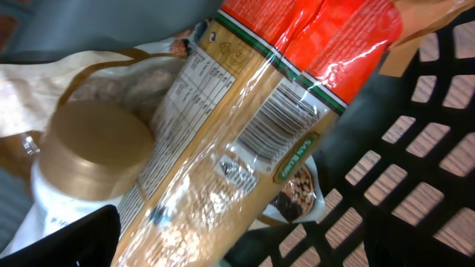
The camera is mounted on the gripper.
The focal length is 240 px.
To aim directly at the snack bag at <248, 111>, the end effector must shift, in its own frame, up.
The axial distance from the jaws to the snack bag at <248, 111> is 2.9 cm.
